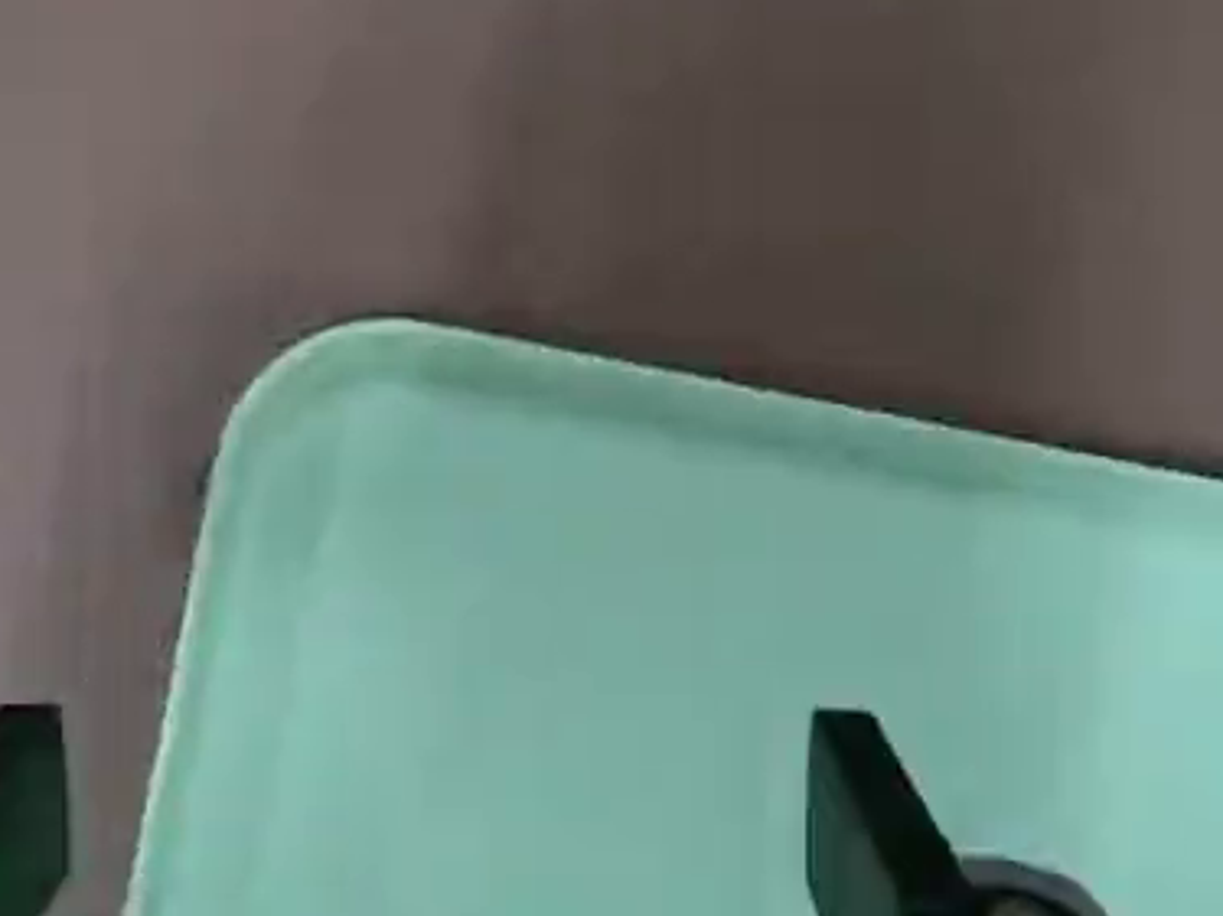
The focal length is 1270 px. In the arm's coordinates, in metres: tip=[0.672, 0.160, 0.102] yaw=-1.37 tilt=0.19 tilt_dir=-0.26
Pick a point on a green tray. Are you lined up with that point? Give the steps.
Green tray: pixel (529, 601)
Going straight down, the gripper lands at: (436, 595)
Gap right in the picture ~ 0.019 m
Gap up in the picture ~ -0.002 m
Picture right, in the arm's axes = (cos(yaw), sin(yaw)) = (cos(-1.37), sin(-1.37)) = (0.199, -0.980)
Picture up, in the arm's axes = (-sin(yaw), cos(yaw)) = (0.980, 0.199)
Move = gap right * picture right + gap up * picture up = 0.019 * (0.199, -0.980) + (-0.002) * (0.980, 0.199) = (0.002, -0.019) m
Goal = tip + move = (0.672, 0.160) + (0.002, -0.019) = (0.674, 0.141) m
Length of the move = sqrt(0.002**2 + (-0.019)**2) = 0.019 m
Lined up (within 0.02 m)? 0.019 < 0.02, so yes
